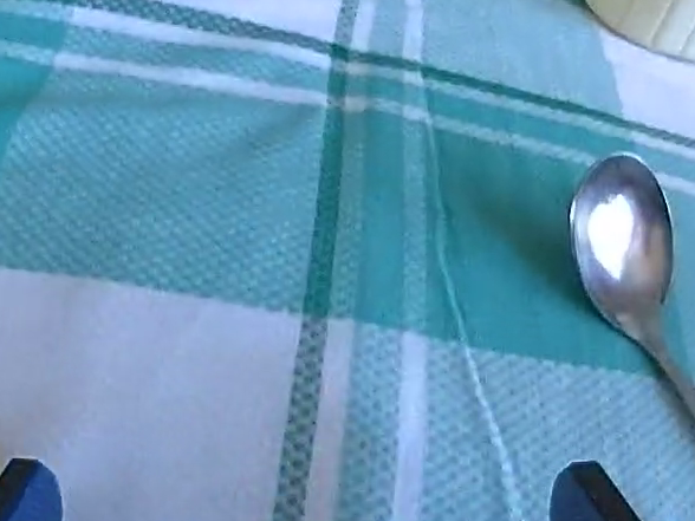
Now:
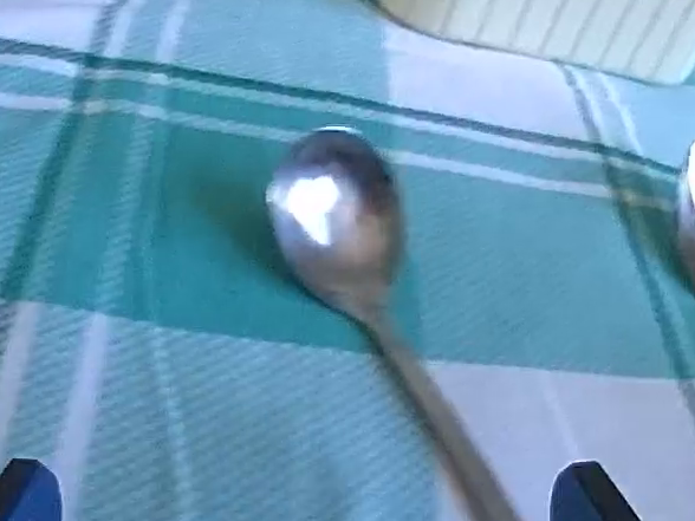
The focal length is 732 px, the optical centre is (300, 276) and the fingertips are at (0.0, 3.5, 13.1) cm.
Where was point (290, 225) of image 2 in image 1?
[586, 247]
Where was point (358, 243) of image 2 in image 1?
[646, 270]
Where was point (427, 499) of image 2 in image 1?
out of view
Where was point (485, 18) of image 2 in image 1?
[692, 34]
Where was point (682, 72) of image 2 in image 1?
out of view
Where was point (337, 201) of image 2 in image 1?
[631, 228]
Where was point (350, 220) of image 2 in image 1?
[640, 247]
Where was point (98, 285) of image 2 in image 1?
[404, 302]
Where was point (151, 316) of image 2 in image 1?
[461, 336]
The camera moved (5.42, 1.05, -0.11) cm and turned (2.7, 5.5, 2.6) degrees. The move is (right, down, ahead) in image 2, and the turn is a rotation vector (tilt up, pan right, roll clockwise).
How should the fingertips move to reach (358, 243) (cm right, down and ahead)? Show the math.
Same point in image 1: (646, 270)
Lens distortion: too large to triangulate
Estimated depth ≈ 17.2 cm
Right of the camera = (x - centre x) × depth / focal length = (358 - 300) × 17.2 / 732 = 1.4 cm
Down from the camera = (y - centre y) × depth / focal length = (243 - 276) × 17.2 / 732 = -0.8 cm
Offset = (right, down, depth) - fingertips = (1.4, -0.8, 17.2) - (0.0, 3.5, 13.1) = (1.4, -4.3, 4.1) cm
Between the fingers? no
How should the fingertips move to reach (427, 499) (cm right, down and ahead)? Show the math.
Same point in image 1: out of view, so can't triangulate
Estimated depth ≈ 14.6 cm
Right of the camera ≈ 2.6 cm
Down from the camera ≈ 4.7 cm
Offset = (right, down, depth) - fingertips = (2.6, 4.7, 14.6) - (0.0, 3.5, 13.1) = (2.6, 1.2, 1.5) cm
Between the fingers? maybe
